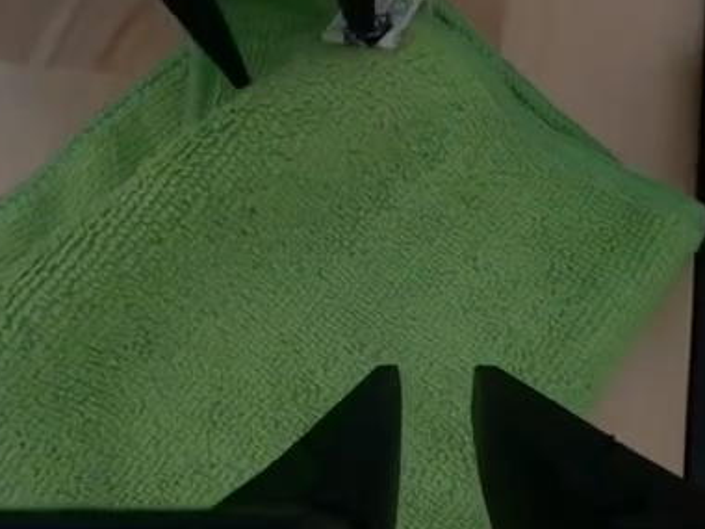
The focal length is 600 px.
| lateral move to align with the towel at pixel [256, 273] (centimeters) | left 4.7 |
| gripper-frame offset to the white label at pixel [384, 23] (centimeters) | left 1.2, then up 7.0, then forward 8.9 |
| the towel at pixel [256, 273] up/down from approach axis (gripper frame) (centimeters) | up 0.5 |
